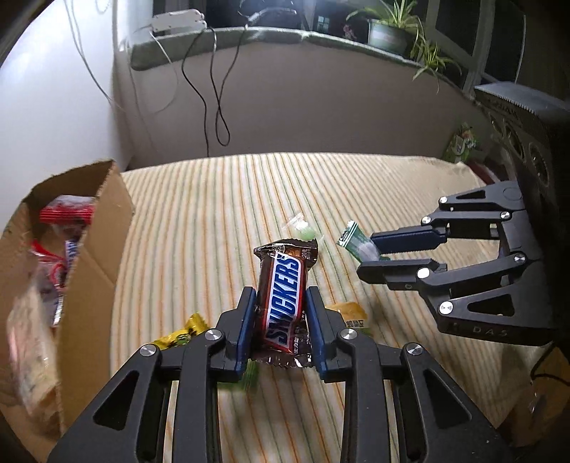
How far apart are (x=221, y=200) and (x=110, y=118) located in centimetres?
43.9

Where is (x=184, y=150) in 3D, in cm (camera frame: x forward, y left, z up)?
(53.7, 26.9, 24.2)

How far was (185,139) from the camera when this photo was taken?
515 millimetres

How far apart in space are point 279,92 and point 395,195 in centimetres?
40.6

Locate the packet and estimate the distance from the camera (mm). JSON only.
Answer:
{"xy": [356, 244], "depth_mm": 145}

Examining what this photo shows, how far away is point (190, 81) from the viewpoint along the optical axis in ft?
1.297

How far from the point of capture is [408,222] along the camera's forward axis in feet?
0.718

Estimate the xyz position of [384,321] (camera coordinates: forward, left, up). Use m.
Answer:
(0.147, -0.081, -0.066)

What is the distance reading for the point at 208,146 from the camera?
0.553 m

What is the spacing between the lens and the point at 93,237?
0.364 feet

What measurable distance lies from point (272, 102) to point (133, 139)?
0.394 meters

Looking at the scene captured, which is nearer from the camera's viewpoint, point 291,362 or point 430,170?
point 291,362

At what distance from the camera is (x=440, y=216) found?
0.410 feet

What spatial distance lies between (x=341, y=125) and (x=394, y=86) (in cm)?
22.3

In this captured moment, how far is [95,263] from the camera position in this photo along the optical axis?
0.366ft

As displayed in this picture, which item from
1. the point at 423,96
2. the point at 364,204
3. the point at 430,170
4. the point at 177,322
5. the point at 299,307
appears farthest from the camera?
the point at 423,96

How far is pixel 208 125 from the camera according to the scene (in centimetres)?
50.4

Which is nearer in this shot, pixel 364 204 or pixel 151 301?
pixel 151 301
